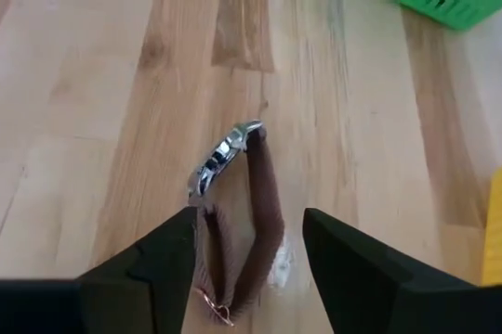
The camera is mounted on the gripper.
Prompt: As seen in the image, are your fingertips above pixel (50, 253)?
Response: yes

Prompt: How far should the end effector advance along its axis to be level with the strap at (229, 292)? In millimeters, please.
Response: approximately 12 mm

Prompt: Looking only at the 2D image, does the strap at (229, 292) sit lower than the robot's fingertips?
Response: yes

